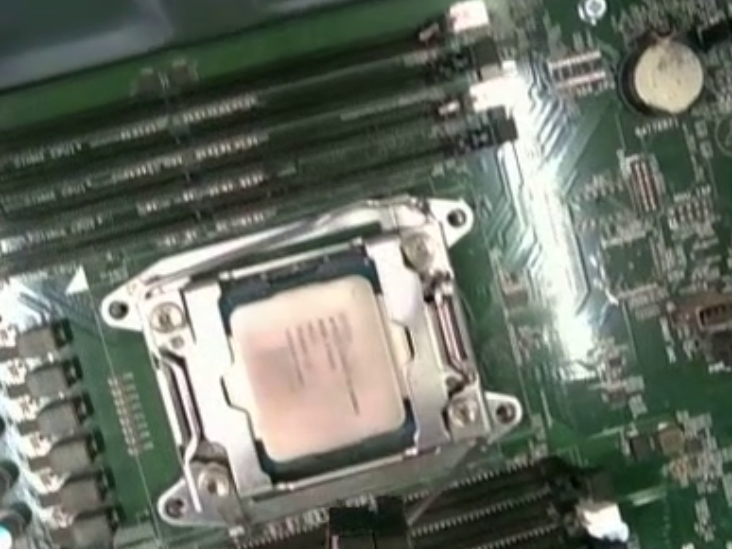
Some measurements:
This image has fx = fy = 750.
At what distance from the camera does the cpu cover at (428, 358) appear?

Looks like 20.2cm.

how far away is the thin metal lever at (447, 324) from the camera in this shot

About 20.3cm from the camera.

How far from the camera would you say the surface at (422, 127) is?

The camera is 20.1cm from the surface at (422, 127).

